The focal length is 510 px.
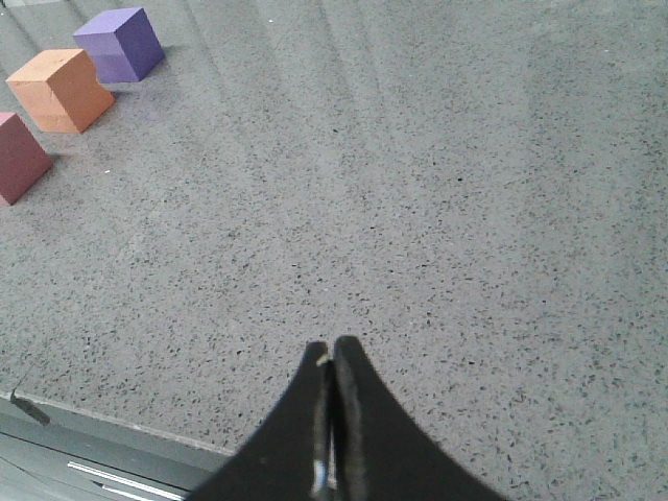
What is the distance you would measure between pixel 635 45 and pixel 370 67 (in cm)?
22.6

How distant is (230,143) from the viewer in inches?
18.19

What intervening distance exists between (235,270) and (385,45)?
306 mm

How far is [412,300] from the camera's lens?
301 millimetres

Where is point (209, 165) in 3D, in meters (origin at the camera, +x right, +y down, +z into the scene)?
(-0.105, -0.063, 0.445)

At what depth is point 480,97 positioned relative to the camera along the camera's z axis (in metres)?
0.43

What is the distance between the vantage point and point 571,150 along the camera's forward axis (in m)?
0.36

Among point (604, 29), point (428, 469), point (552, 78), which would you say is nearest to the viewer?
point (428, 469)

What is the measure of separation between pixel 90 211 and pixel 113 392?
0.625 ft

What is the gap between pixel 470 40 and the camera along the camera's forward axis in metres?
0.49

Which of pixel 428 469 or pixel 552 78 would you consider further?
pixel 552 78

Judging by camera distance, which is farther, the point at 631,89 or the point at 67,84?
the point at 67,84

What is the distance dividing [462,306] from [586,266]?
0.238 ft

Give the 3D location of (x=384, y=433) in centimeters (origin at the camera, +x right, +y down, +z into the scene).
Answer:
(0.8, 2.9, 7.6)

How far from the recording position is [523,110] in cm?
40.2

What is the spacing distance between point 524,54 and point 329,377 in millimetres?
441

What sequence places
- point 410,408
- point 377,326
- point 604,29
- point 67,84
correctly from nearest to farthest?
point 410,408
point 377,326
point 604,29
point 67,84

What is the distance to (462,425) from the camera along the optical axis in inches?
9.67

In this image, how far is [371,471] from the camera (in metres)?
0.07

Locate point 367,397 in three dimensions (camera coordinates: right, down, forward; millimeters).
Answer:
(6, 27, 87)

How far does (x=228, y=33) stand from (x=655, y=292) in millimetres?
545

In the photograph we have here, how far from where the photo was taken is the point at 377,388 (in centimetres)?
9.0

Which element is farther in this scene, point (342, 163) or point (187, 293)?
point (342, 163)
